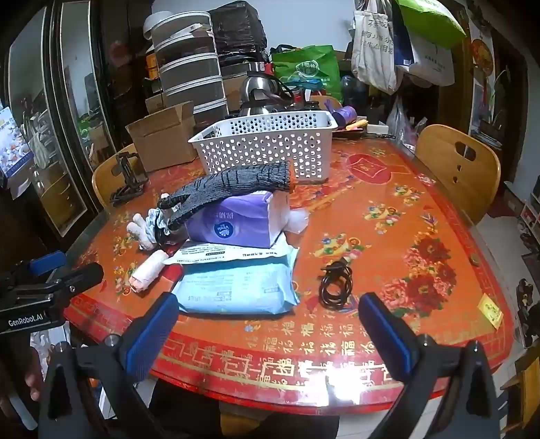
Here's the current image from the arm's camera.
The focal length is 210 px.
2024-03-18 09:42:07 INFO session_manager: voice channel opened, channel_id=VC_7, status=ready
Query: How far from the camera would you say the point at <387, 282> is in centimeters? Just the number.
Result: 22.9
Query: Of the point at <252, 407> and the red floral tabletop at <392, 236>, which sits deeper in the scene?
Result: red floral tabletop at <392, 236>
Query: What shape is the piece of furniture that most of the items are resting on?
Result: A table with rounded edges
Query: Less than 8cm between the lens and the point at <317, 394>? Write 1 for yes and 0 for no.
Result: 0
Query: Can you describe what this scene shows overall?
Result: A cluttered indoor room is seen from above a table covered with assorted items, including a white basket, a cardboard box, a purple box and a blue plastic package. Wooden chairs stand around the table, with bags and stacked containers behind it. Dark gripper parts with blue pads show at the lower edges.
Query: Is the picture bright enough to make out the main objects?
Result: Yes, it's well lit.
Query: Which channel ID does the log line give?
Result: The channel ID is VC_7.
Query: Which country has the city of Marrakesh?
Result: Morocco
